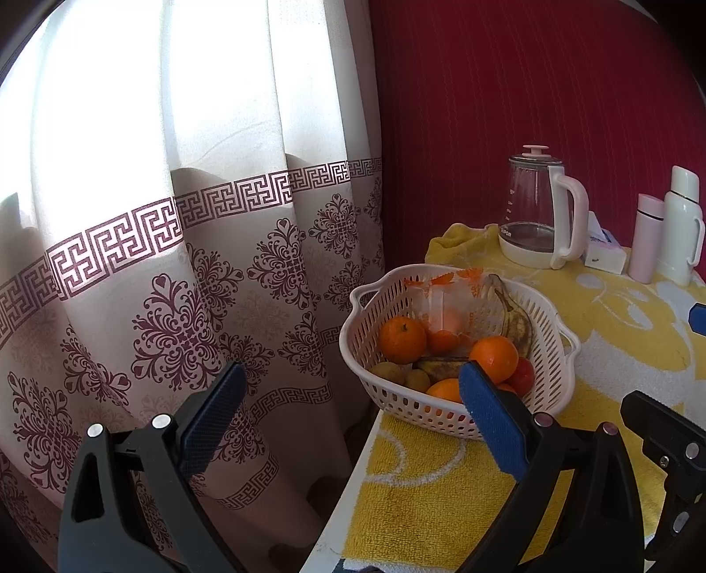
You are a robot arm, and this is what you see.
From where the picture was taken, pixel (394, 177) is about 92 centimetres away.
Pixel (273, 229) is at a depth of 38 centimetres.
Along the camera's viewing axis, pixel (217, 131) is 31 centimetres out.
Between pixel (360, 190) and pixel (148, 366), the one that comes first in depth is pixel (148, 366).
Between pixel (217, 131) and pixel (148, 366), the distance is 32 centimetres.
